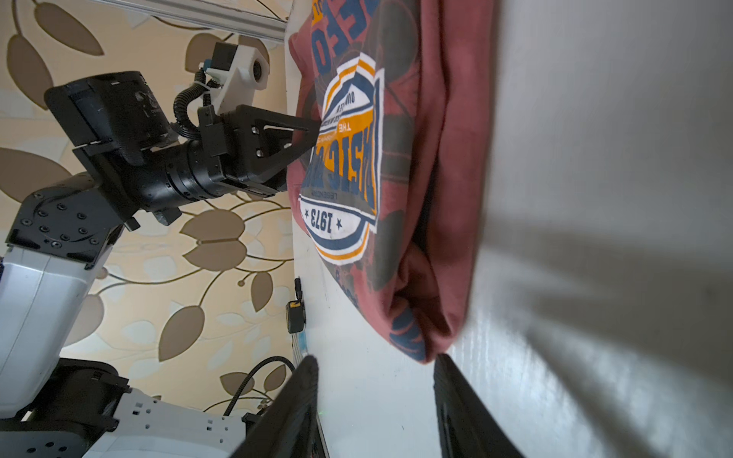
(1) How far apart are the fingertips and the fabric at (385, 186)?
Solution: 2.6 in
